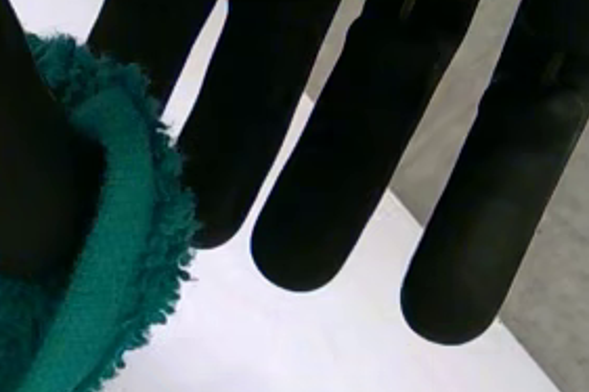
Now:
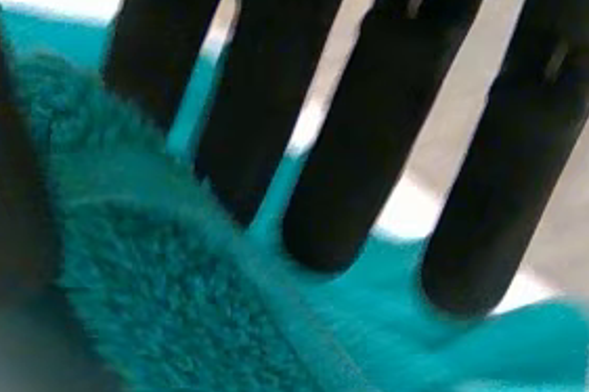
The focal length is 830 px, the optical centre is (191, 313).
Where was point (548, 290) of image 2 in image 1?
hidden
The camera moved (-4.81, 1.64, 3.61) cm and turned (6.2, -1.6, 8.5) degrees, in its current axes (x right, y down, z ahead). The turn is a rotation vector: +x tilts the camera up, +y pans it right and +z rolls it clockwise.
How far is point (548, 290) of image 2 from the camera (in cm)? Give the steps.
Same point in image 1: hidden, so can't triangulate
Depth by eye ≈ 60.7 cm
